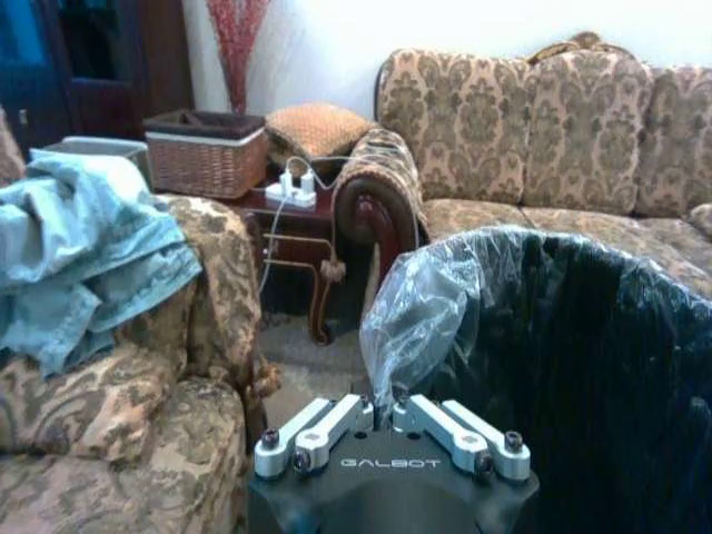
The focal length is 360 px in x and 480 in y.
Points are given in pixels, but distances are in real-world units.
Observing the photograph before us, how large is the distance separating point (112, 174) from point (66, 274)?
210 mm

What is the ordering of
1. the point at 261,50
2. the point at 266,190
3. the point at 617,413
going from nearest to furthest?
1. the point at 617,413
2. the point at 266,190
3. the point at 261,50

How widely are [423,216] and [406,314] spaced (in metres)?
1.39

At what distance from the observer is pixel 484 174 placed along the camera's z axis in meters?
1.78

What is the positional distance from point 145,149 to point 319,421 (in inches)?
71.09

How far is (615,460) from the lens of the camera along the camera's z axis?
24.3 centimetres

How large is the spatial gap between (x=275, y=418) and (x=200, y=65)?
162.1 cm

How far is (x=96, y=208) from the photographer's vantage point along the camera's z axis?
2.434 feet

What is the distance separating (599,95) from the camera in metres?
1.68

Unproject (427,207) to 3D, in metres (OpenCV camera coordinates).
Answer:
(0.325, -0.224, 1.747)

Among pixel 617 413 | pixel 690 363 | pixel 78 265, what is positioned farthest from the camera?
pixel 78 265

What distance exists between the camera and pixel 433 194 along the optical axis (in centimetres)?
181.2

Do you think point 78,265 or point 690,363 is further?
point 78,265

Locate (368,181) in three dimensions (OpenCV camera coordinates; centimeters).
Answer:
(3.0, -23.6, 130.2)

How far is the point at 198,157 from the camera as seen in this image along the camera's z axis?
1.44 m

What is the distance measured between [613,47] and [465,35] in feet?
2.33

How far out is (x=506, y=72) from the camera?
67.50 inches

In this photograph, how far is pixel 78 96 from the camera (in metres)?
1.80

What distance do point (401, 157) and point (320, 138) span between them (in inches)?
15.14

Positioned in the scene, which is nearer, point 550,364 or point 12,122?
point 550,364

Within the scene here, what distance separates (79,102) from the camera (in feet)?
5.94

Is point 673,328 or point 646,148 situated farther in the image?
point 646,148

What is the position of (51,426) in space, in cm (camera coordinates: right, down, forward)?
(-57.1, 21.9, 66.3)
